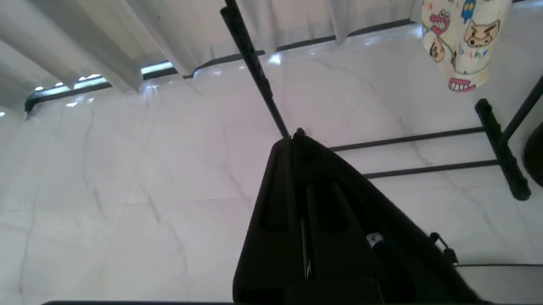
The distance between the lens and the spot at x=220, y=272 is 40 in.
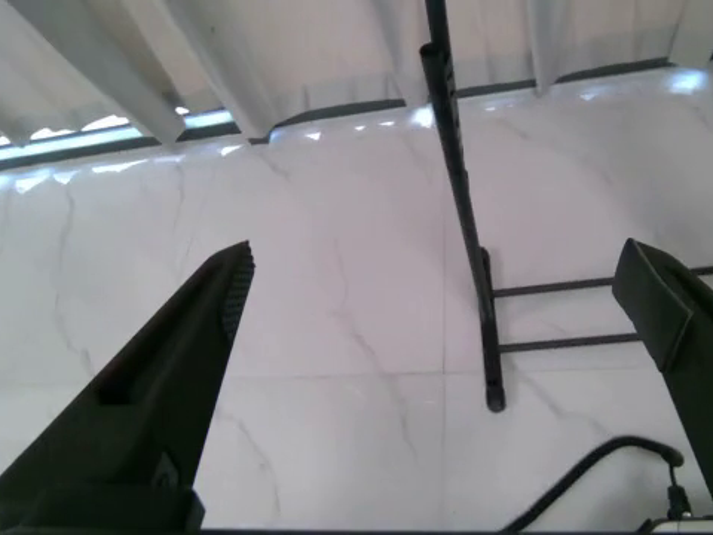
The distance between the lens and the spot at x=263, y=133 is 62 in.
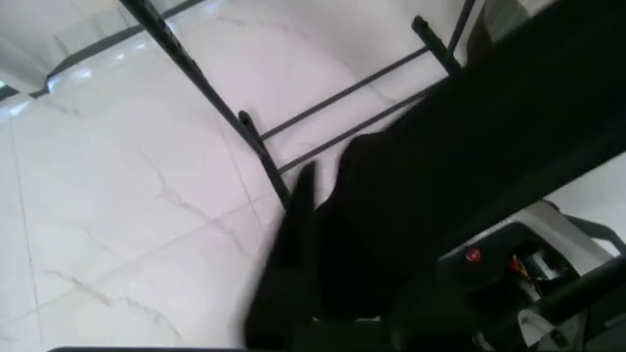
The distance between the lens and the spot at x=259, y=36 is 48 in.
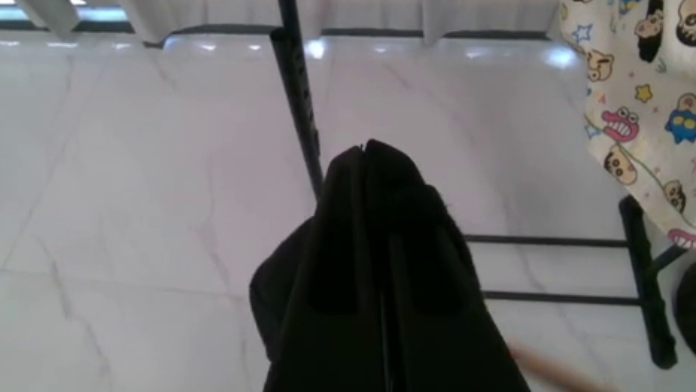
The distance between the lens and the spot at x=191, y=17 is 60 in.
